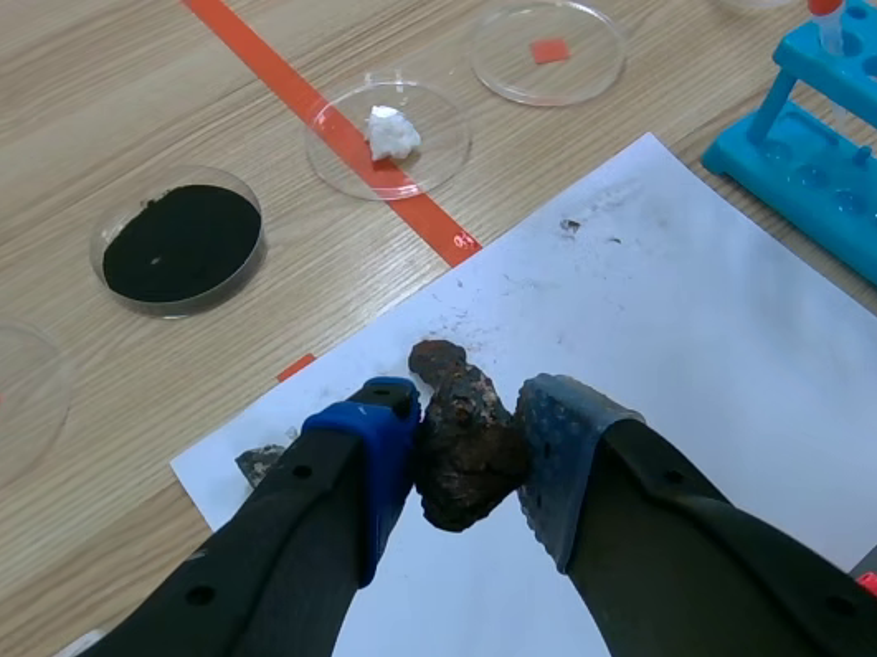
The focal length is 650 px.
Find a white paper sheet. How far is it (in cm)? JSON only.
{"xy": [668, 380], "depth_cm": 29.1}
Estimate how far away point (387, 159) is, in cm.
35.5
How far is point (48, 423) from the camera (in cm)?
29.6
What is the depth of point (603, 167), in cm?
34.3
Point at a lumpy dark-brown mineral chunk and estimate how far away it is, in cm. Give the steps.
Location: (456, 436)
Edge pixels: (419, 437), (523, 431)
Span in pixels = √((523 - 419)² + (437 - 431)²) = 104 px
Physical span ≈ 2.3 cm
Distance from the camera = focal length × physical span / span in pixels = 650 × 2.3 / 104 = 14.4 cm
